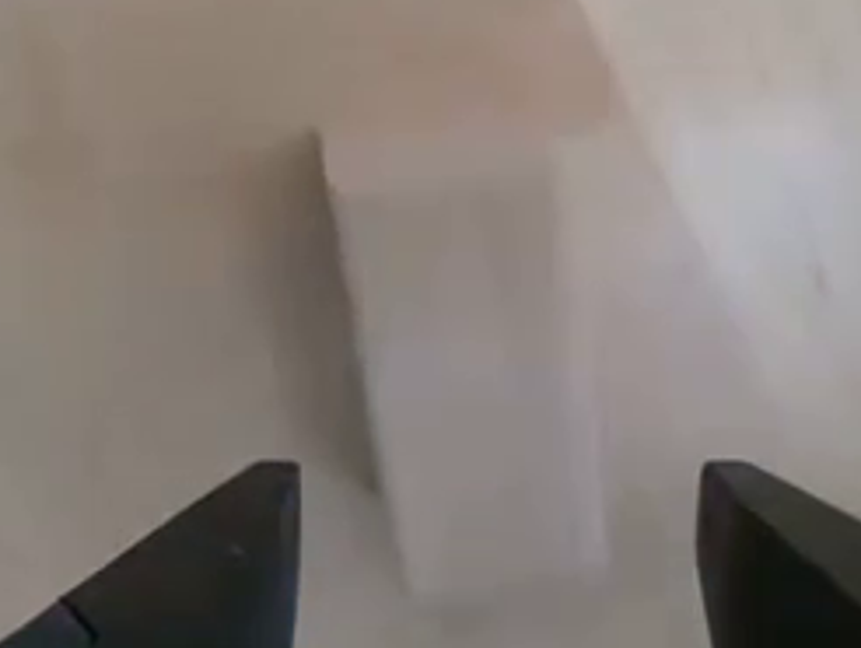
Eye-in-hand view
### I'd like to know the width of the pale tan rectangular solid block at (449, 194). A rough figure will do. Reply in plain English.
The real-world width of the pale tan rectangular solid block at (449, 194) is close to 34 mm.

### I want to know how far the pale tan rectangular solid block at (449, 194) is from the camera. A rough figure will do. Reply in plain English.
From the viewpoint of this photo, the pale tan rectangular solid block at (449, 194) is 165 mm away.

